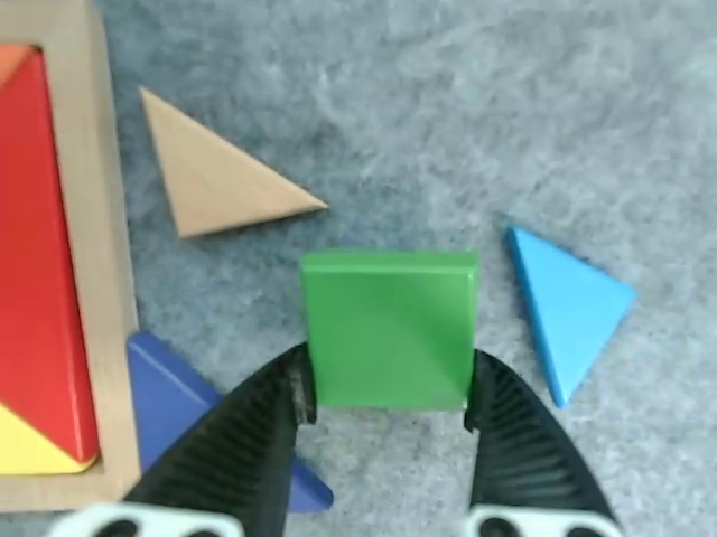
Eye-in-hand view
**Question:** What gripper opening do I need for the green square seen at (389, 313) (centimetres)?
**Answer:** I'd estimate 3.4 cm.

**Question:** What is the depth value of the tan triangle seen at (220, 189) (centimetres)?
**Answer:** Close to 11.3 cm.

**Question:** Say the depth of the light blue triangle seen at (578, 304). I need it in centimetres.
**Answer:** Looks like 12.2 cm.

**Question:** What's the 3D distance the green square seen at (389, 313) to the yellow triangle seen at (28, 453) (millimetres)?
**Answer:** roughly 97 mm

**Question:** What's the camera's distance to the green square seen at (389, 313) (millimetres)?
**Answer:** Roughly 103 mm.

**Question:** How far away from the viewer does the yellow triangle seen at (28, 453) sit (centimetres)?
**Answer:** 12.3 cm or so.

